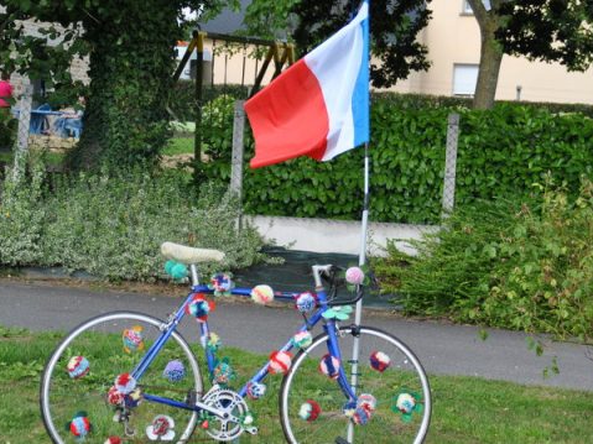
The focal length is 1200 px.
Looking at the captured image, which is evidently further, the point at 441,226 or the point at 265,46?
the point at 265,46

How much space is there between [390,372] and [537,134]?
6.44 metres

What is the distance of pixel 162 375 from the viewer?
224 inches

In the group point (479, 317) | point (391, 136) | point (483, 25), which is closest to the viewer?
point (479, 317)

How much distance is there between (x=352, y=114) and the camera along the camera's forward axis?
6255mm

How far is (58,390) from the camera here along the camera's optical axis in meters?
5.64

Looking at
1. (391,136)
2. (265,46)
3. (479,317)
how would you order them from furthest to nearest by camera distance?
(265,46), (391,136), (479,317)

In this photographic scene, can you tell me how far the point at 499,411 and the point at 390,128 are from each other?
5.67 meters

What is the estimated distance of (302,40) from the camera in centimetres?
1541

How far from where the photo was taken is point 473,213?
11.6 metres

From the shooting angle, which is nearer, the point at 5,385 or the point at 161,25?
the point at 5,385

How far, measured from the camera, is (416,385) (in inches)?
236

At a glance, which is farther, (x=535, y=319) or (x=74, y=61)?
(x=74, y=61)

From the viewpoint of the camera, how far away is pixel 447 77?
120 feet

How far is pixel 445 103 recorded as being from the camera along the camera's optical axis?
94.6 ft

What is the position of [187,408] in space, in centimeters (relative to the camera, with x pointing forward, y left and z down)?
(573, 52, 89)

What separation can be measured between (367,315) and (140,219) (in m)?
2.39

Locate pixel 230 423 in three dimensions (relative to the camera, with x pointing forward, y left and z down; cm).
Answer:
(570, 31, 96)

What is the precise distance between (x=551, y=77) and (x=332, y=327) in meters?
30.4

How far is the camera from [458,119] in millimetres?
12049

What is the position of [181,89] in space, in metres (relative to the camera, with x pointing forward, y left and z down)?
(13.74, 1.32, -1.52)

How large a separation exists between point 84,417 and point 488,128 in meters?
7.54

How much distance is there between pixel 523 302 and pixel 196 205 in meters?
6.24
